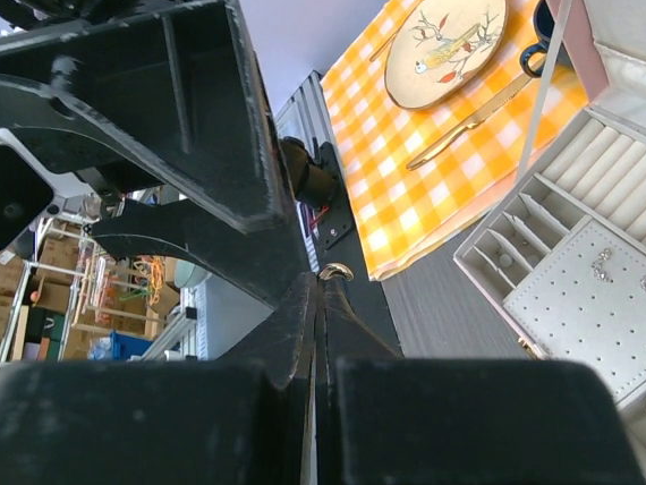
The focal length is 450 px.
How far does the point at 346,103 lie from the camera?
76.1 centimetres

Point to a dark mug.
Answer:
[543, 31]

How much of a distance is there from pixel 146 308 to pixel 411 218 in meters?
2.964

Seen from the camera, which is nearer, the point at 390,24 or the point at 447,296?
the point at 447,296

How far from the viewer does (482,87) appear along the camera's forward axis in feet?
1.760

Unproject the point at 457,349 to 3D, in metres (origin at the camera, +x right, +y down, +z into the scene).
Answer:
(0.142, 0.114, 0.472)

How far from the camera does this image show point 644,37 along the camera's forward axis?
26.9 centimetres

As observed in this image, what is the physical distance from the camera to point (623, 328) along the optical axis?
29.6 centimetres

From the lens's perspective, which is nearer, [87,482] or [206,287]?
[87,482]

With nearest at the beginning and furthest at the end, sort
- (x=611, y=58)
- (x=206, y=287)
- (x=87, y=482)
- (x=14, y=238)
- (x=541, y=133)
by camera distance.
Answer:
(x=87, y=482), (x=14, y=238), (x=611, y=58), (x=541, y=133), (x=206, y=287)

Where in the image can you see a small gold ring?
[337, 270]

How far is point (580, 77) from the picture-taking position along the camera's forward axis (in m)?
0.332

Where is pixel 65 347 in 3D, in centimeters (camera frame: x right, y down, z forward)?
(-175.2, 71.2, 301.2)

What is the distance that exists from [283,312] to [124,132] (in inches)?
3.26

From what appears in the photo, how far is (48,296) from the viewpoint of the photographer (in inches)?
131.97

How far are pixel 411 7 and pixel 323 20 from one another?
182mm

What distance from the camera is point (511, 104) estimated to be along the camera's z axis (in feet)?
1.630

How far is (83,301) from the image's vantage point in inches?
124.11

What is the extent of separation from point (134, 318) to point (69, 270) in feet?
2.611
